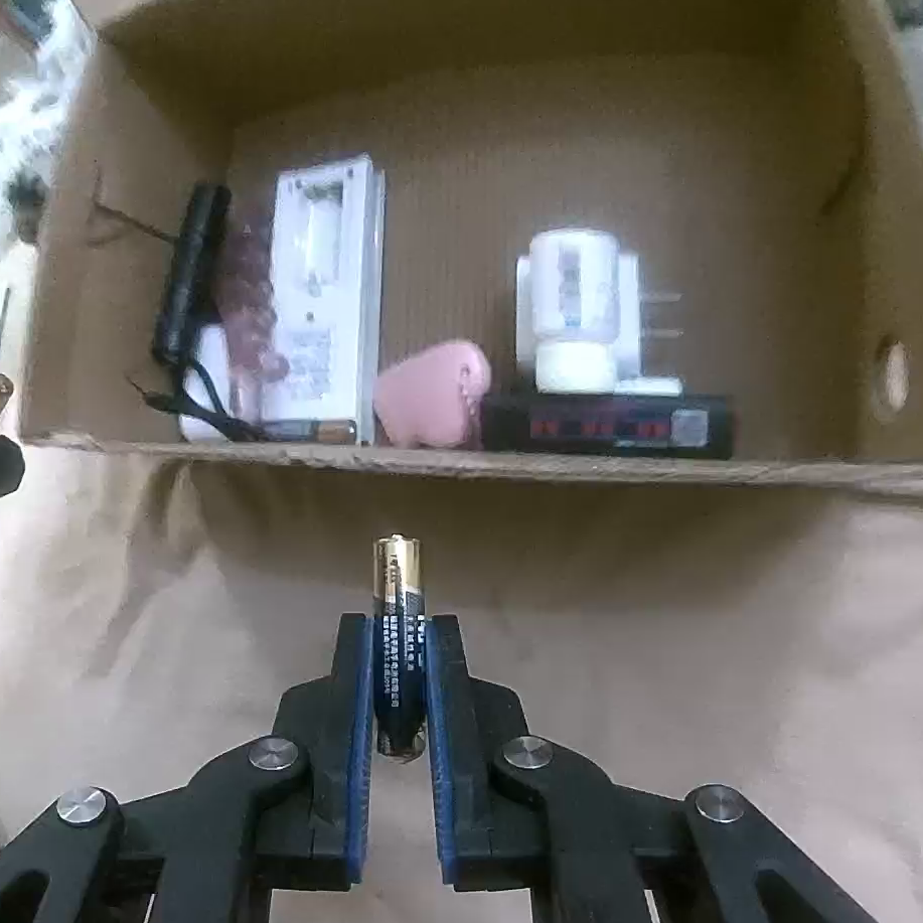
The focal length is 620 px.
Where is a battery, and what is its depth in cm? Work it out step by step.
Location: (398, 637)
Edge pixels: (400, 534), (400, 759)
Apparent span = 759 - 534 = 225 px
Actual span ~ 4.4 cm
Distance from the camera = focal length * actual span / apparent span = 620 * 4.4 / 225 = 12.1 cm
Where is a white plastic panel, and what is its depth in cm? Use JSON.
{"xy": [327, 283], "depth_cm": 24.1}
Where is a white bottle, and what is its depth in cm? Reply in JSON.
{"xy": [570, 305], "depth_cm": 17.1}
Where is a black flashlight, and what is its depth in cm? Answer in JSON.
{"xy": [188, 275], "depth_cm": 25.4}
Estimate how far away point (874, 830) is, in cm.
13.1
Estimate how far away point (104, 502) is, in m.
0.288
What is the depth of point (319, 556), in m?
0.236
